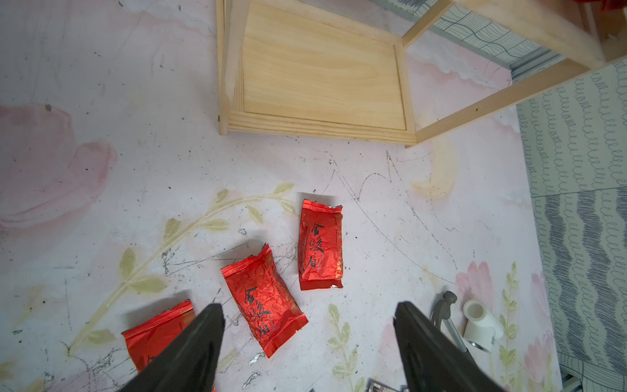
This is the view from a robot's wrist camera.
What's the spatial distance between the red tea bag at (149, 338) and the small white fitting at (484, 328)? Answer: ~455 millimeters
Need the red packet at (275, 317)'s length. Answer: ~94 millimeters
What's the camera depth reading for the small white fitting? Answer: ~348 millimeters
